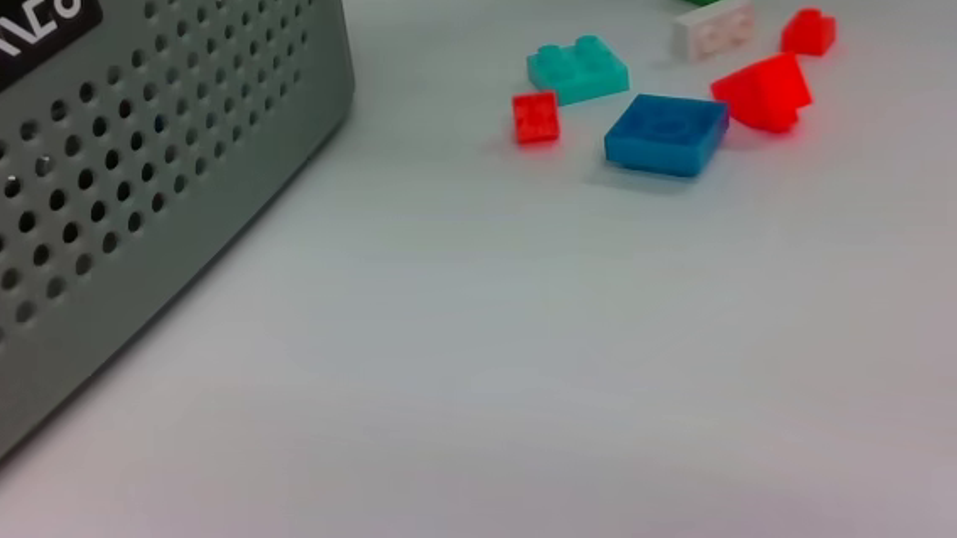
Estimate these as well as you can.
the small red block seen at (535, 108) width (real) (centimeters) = 1.5
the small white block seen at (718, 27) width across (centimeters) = 1.9
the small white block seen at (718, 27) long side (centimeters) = 3.3
